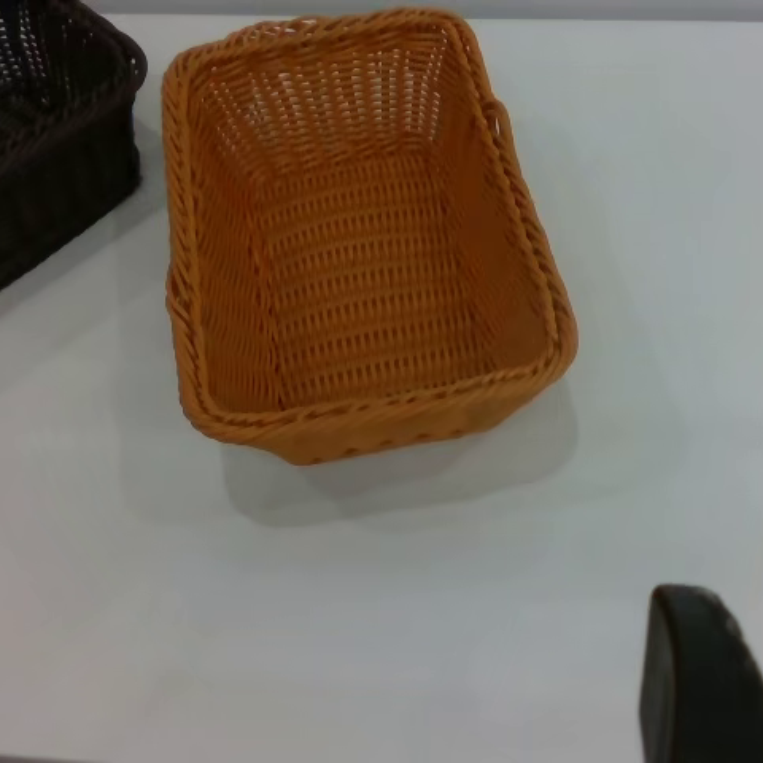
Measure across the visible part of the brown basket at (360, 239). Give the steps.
Physical size ≈ 19.8 cm
Edge pixels: (171, 264), (531, 200)
Apparent size = √((531 - 171)² + (264 - 200)²) = 366 px
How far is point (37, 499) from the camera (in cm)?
54.3
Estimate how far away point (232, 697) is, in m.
0.48
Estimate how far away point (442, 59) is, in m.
0.64
